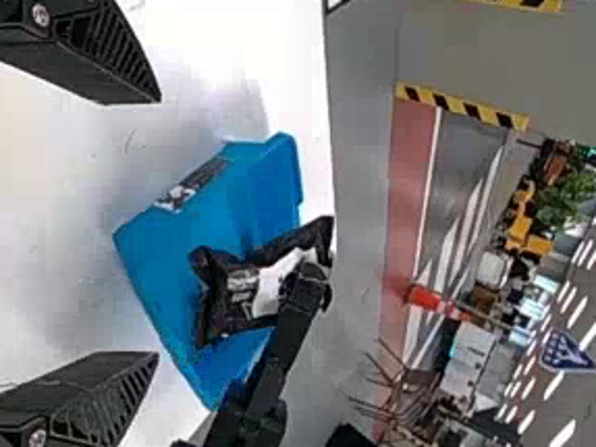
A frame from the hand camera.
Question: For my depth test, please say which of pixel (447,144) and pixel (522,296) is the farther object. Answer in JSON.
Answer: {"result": "pixel (522,296)"}

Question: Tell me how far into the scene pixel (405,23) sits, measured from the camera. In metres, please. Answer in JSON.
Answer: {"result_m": 2.424}

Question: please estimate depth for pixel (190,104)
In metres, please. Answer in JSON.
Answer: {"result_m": 0.470}

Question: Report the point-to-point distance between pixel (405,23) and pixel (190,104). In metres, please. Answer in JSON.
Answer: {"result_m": 2.290}

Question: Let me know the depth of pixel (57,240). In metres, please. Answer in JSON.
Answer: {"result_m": 0.404}

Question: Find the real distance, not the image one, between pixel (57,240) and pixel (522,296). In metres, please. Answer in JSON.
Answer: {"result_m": 10.221}

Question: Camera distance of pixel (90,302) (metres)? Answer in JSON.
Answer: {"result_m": 0.460}

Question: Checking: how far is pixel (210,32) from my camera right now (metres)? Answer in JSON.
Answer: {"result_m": 0.457}

